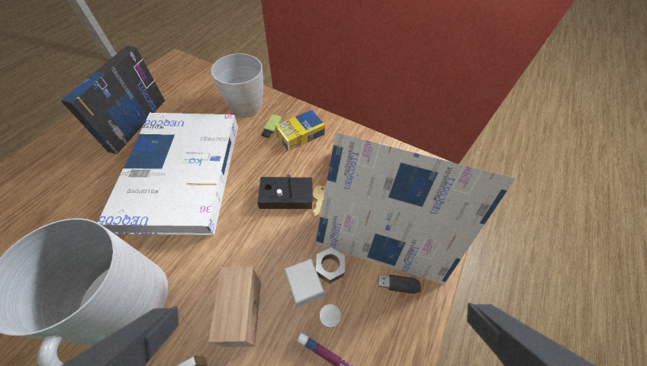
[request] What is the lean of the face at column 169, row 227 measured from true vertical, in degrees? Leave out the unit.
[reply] 1
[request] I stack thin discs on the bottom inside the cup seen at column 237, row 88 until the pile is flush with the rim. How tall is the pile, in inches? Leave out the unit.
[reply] 2.7
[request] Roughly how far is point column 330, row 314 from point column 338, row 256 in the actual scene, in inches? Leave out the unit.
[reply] 2.4
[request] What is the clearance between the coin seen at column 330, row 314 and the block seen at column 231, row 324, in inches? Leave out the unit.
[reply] 2.5
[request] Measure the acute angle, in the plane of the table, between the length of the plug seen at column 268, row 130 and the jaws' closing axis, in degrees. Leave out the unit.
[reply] 70
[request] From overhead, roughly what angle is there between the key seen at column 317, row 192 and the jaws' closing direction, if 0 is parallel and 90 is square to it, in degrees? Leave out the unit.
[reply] 76
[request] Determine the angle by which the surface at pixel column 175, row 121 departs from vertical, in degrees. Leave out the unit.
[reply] 90
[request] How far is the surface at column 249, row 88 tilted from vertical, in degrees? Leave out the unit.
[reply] 3
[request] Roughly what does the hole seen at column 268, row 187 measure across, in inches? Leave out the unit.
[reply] 0.3
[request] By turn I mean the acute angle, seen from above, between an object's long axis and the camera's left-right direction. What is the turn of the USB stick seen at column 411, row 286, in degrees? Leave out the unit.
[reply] 8
